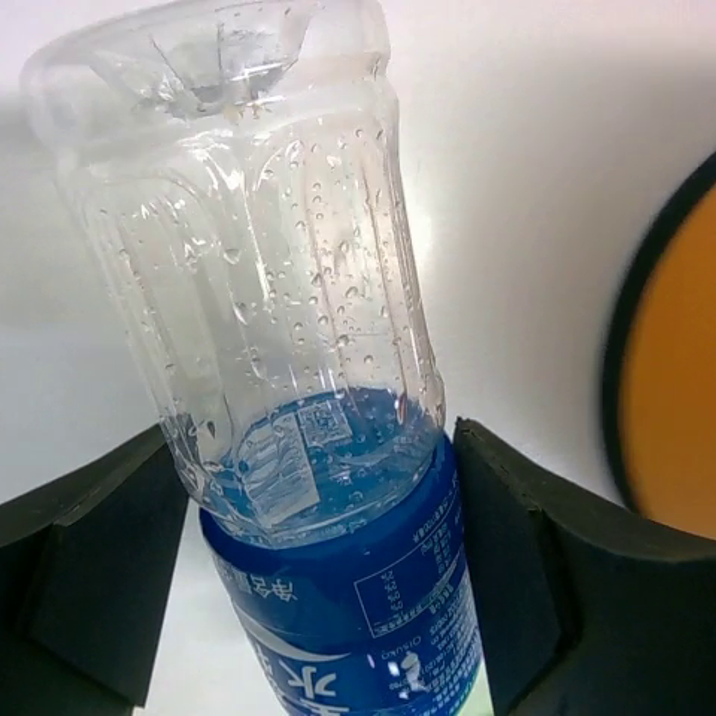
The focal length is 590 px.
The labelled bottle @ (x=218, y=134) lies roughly 9.0 centimetres from the fingertips.
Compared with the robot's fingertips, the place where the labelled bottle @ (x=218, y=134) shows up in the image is higher.
